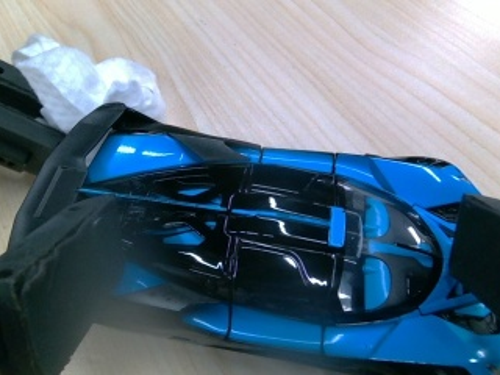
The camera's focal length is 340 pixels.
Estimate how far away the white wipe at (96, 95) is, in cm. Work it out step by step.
Physical size ~ 5.3 cm
Edge pixels: (26, 76), (163, 115)
Size in pixels = sqrt((163 - 26)**2 + (115 - 76)**2) = 142 px
Distance = focal length * physical size / size in pixels = 340 * 5.3 / 142 = 12.7 cm
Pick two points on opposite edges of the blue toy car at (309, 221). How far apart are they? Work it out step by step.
Physical size ~ 6.2 cm
Edge pixels: (292, 350), (319, 152)
Size in pixels = sqrt((319 - 292)**2 + (350 - 152)**2) = 200 px
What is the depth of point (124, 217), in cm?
10.0
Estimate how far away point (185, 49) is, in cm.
18.1
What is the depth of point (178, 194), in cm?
10.1
